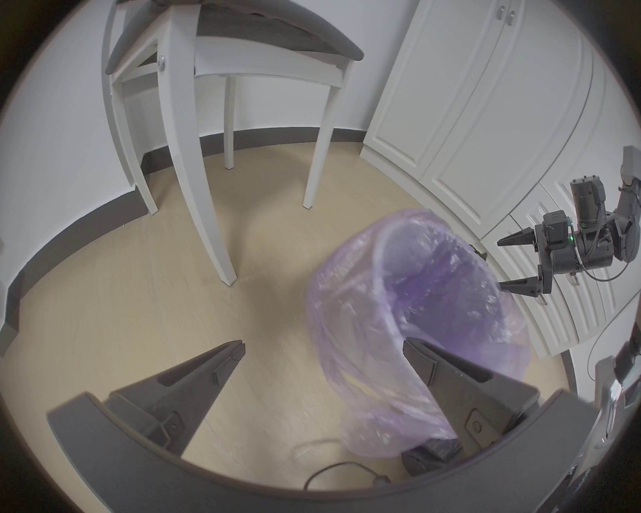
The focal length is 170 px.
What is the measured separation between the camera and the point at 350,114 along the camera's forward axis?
0.877 meters

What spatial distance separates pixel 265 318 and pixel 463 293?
36.2cm

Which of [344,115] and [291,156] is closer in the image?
[291,156]

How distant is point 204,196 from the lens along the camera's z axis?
0.174 metres

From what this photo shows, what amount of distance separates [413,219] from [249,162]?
2.270 feet

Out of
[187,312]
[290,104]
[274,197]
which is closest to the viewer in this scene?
[187,312]

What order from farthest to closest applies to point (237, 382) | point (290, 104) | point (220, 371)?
point (290, 104)
point (237, 382)
point (220, 371)

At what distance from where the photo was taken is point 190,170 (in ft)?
0.457

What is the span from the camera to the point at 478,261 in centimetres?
20.9

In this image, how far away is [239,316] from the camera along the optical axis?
315 mm

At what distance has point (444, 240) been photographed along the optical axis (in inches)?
8.99

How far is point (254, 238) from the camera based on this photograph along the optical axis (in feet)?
1.408

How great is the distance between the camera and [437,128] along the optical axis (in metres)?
0.541

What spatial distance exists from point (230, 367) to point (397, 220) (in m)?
0.207

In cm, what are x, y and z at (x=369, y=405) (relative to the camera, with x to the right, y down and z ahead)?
(9.9, 29.2, 26.8)

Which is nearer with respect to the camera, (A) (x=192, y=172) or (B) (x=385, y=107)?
(A) (x=192, y=172)

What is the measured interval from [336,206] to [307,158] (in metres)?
0.361

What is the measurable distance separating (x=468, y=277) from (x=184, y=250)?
0.587 meters

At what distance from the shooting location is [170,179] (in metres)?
0.484

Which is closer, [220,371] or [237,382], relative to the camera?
[220,371]

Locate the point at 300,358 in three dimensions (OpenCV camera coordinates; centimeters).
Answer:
(-3.7, 19.2, 30.0)

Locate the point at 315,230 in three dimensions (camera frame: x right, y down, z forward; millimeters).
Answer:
(-12, -79, 497)

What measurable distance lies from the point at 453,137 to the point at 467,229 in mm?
405
